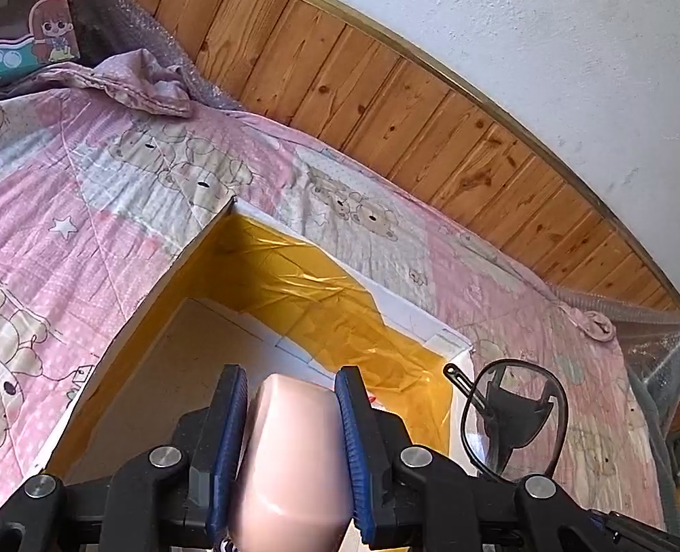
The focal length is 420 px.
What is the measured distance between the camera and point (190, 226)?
0.411 meters

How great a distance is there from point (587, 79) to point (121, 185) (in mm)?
702

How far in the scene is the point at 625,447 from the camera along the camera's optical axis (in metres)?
0.647

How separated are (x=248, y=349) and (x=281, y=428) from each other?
0.268 meters

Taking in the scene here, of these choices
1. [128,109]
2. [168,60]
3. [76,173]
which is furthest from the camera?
[168,60]

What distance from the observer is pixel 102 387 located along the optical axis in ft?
0.649

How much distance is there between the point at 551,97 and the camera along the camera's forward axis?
0.576 metres

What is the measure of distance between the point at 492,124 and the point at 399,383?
18.26 inches

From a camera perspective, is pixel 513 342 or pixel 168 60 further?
pixel 513 342

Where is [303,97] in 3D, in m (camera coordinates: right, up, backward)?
(-0.052, 0.278, -0.607)

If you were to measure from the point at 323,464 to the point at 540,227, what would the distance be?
30.49 inches

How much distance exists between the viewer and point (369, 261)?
0.545 m

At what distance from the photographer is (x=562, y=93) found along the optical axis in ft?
1.867

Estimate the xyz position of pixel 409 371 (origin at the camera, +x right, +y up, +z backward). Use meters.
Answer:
(0.062, -0.083, -0.357)

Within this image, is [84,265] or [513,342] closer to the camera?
[84,265]

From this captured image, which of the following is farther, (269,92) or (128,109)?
(269,92)

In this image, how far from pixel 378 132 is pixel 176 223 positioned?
37.6 centimetres

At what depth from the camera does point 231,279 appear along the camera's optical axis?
1.084ft

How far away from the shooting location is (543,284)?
825 mm

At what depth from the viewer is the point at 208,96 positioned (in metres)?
0.584

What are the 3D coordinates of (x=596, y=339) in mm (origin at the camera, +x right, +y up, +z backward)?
(590, -145, -819)

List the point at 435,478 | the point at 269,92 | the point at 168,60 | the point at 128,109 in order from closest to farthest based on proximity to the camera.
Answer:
the point at 435,478 < the point at 128,109 < the point at 168,60 < the point at 269,92

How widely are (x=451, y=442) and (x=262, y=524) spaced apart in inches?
9.43
